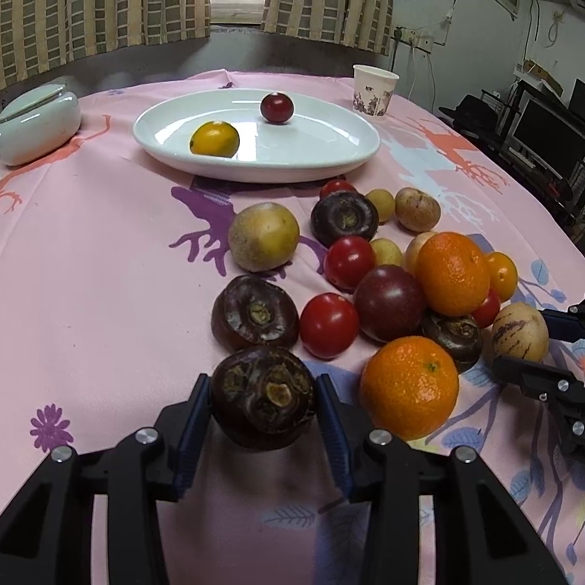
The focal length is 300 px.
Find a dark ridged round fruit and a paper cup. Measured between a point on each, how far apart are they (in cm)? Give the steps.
Dark ridged round fruit: at (263, 402), depth ~ 10.1 cm
Paper cup: at (373, 85), depth ~ 32.1 cm
Offset in the image plane ~ 38.9 cm
Depth offset = 32.1 - 10.1 = 22.0 cm
Total distance = sqrt(offset in the image plane**2 + depth offset**2) = sqrt(38.9**2 + 22.0**2) = 44.7 cm
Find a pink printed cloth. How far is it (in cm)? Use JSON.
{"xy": [44, 313], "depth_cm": 14.2}
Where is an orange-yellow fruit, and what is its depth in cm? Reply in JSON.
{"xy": [407, 389], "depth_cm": 10.1}
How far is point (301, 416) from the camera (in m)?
0.10
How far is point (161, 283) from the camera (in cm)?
16.3
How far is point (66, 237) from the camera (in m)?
0.18
